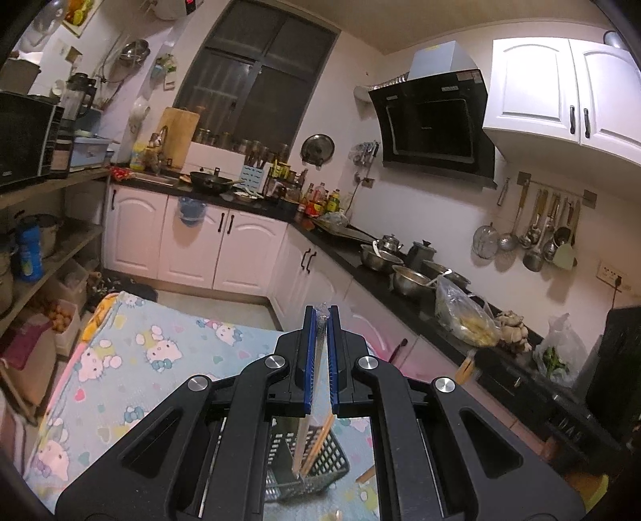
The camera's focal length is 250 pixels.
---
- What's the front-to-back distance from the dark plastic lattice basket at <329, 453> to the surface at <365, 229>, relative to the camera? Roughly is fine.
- 156 centimeters
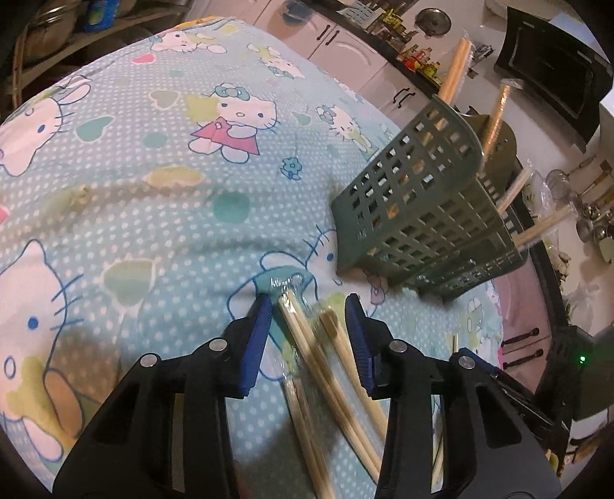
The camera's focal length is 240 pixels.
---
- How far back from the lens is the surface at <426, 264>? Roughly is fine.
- 17 centimeters
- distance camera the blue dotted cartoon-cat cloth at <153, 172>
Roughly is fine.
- 11 centimeters
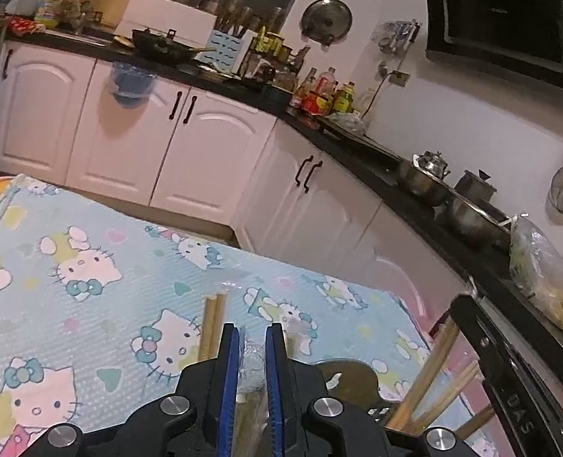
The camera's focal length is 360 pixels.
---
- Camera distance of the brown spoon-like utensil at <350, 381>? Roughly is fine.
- 22 centimeters
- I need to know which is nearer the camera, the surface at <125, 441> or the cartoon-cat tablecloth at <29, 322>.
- the surface at <125, 441>
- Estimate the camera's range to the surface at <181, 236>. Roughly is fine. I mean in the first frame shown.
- 138 centimeters
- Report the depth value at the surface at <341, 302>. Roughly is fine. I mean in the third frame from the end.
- 101 centimeters
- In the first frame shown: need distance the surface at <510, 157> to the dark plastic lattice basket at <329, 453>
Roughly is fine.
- 131 centimeters
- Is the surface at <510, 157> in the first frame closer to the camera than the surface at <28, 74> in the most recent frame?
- yes
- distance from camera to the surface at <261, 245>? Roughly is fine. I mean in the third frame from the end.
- 163 centimeters
